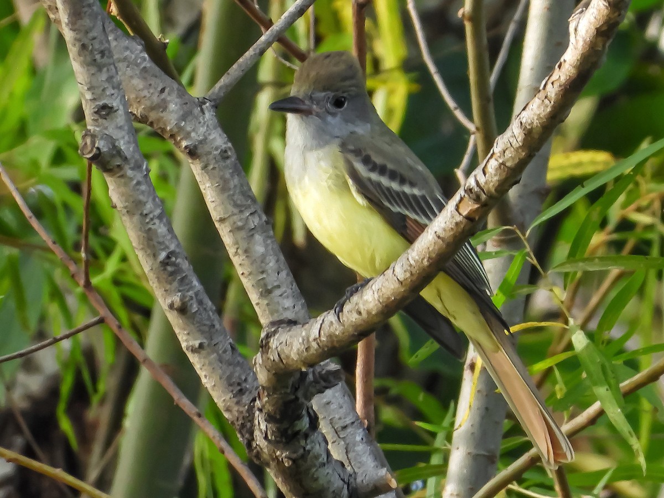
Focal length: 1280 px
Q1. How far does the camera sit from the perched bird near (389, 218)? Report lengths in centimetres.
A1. Maybe 49.4 centimetres.

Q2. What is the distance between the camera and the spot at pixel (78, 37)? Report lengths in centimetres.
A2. Looks like 36.7 centimetres.

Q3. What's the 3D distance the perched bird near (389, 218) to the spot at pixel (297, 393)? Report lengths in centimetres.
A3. About 14.1 centimetres.

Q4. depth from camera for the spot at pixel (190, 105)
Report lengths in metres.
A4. Approximately 0.413 metres.

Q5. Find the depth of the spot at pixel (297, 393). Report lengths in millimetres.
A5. That's 367 millimetres.

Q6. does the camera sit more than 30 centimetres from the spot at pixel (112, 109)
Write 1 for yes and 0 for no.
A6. 1

